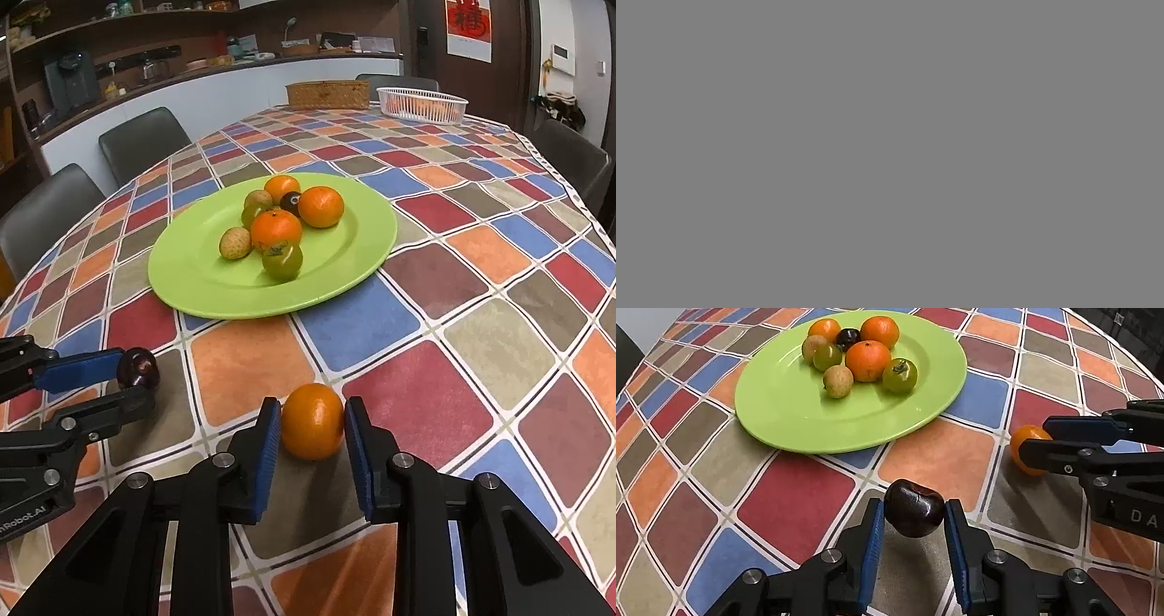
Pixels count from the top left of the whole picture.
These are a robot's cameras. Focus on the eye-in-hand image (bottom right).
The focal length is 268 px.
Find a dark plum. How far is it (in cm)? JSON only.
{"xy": [914, 507], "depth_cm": 11.5}
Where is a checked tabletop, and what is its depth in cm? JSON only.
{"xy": [795, 504], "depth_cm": 15.9}
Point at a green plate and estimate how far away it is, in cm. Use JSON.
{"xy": [812, 421], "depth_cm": 19.2}
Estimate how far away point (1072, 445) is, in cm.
12.3
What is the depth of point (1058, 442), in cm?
13.2
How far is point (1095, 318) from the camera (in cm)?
105.7
